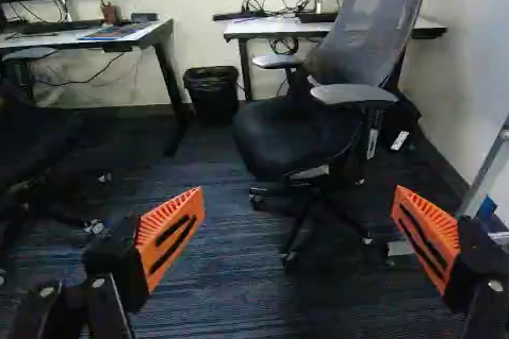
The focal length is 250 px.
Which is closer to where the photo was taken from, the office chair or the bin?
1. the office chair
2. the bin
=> 1.
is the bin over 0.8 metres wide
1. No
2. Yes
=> 1.
